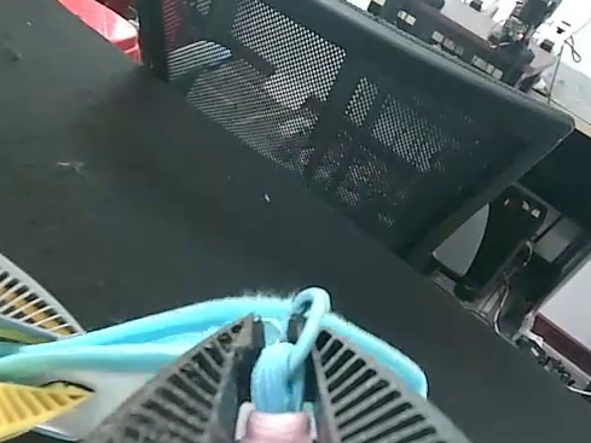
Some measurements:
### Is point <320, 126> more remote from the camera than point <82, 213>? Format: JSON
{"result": true}

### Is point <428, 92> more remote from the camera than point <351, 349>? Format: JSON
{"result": true}

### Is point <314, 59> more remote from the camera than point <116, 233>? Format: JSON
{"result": true}

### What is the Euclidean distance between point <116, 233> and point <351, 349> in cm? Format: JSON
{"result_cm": 35.8}

